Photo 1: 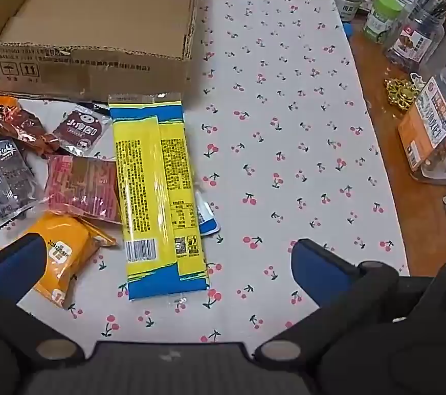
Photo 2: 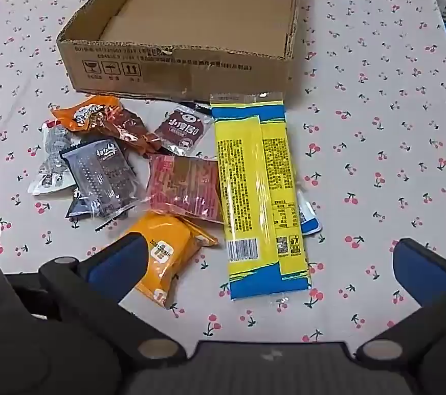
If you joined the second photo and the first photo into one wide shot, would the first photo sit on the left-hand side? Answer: no
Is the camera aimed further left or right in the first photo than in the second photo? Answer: right
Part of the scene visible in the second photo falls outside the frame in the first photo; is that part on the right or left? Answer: left
